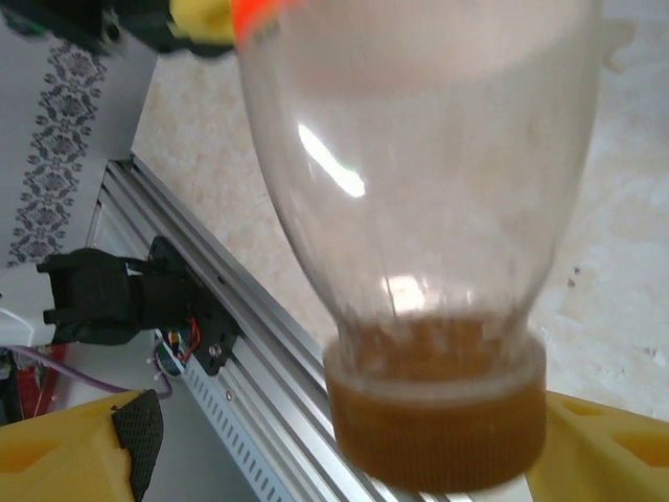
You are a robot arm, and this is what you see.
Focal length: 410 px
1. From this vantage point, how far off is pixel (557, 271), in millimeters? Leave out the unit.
240
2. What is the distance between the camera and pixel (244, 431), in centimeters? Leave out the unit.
41.7
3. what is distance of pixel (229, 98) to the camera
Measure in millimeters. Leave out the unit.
451
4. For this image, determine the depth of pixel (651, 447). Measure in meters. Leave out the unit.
0.071
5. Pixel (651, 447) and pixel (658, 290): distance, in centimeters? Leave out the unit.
17.9
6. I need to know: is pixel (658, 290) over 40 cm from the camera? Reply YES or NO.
NO
